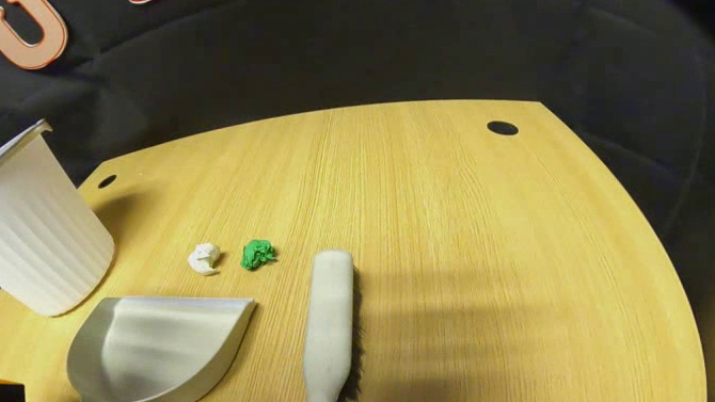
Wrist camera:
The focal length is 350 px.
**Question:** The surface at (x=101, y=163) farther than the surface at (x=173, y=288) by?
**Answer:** approx. 41.9 cm

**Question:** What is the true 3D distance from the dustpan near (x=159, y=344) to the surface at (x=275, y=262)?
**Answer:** approx. 16.6 cm

